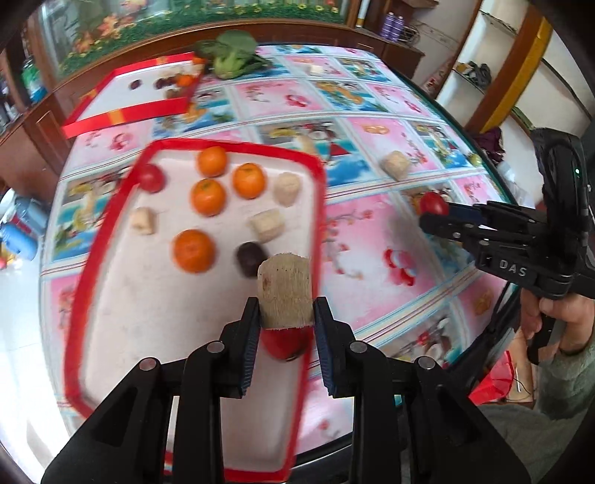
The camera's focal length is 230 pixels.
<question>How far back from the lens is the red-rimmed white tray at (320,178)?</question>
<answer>about 22.3 centimeters</answer>
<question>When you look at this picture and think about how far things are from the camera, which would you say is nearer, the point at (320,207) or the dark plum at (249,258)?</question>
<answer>the dark plum at (249,258)</answer>
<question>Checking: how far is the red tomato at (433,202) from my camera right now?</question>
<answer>about 16.5 centimeters</answer>
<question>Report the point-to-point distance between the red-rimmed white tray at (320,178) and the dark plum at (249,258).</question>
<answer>about 10.9 centimeters</answer>
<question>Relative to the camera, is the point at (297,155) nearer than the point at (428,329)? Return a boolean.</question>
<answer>false</answer>
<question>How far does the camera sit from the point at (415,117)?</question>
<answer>about 36.7 centimeters</answer>
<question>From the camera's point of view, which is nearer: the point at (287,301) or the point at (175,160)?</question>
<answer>the point at (287,301)</answer>
